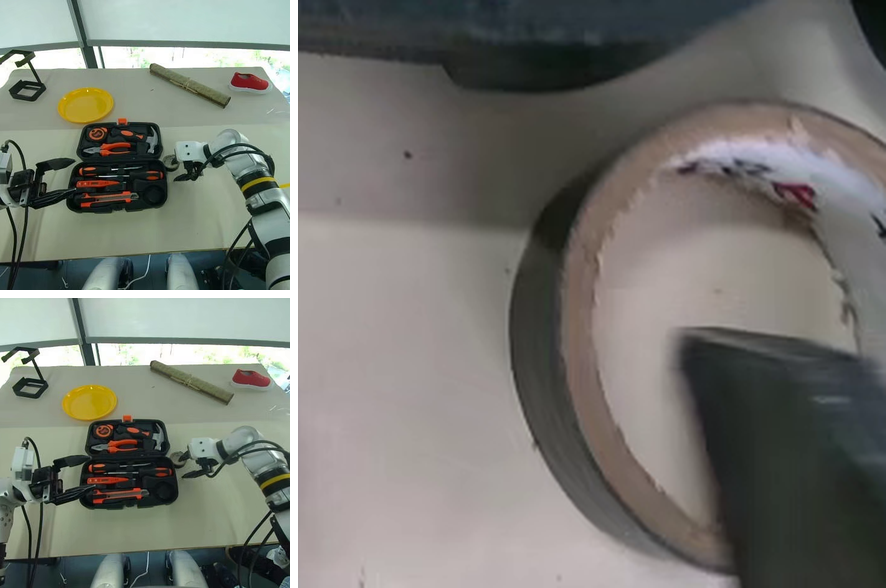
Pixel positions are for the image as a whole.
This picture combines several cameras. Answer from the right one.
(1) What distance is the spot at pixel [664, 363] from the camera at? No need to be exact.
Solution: 12 cm
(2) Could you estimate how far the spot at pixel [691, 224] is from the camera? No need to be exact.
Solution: 13 cm
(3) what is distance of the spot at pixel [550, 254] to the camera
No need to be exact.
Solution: 11 cm
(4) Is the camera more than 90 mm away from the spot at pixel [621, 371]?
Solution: yep
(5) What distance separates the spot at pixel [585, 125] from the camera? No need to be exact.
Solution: 13 cm
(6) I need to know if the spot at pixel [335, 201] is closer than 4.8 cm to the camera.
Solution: nope
